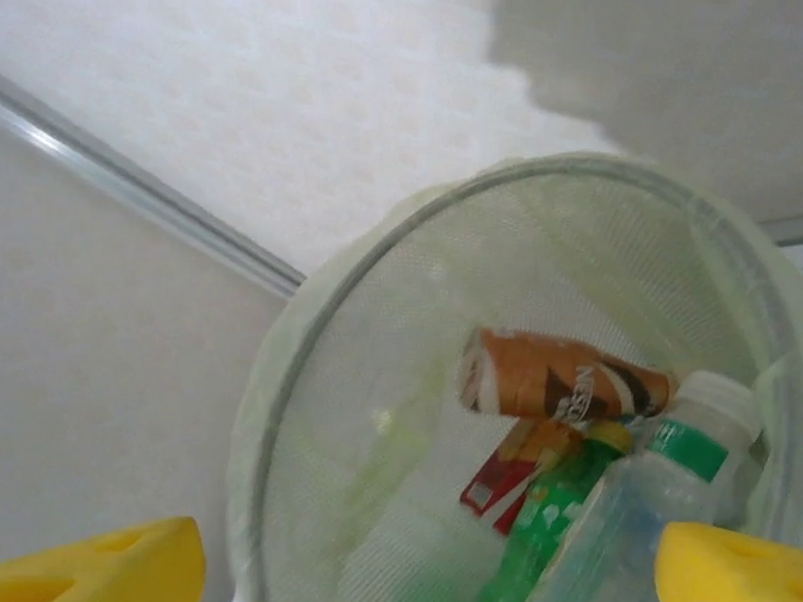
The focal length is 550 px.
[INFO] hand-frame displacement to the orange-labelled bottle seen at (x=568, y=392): 8.5 cm right, 10.4 cm down and 23.0 cm forward
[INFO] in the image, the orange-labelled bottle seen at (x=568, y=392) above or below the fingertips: Above
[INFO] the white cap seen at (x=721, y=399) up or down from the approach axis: Down
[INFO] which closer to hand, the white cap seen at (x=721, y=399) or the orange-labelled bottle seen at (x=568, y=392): The white cap
